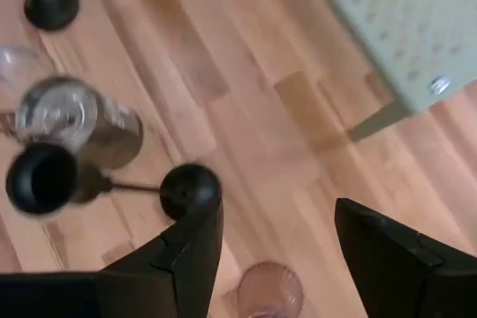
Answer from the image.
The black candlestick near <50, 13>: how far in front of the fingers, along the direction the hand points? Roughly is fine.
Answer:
30 centimeters
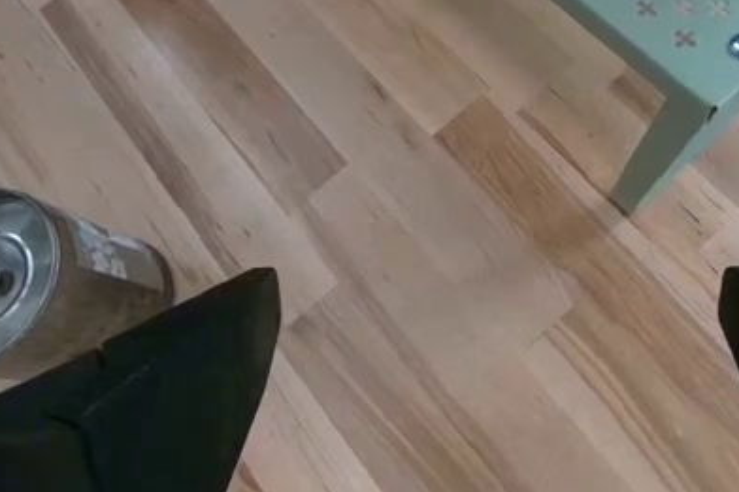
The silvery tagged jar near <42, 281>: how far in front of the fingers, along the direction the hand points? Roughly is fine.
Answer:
12 centimeters
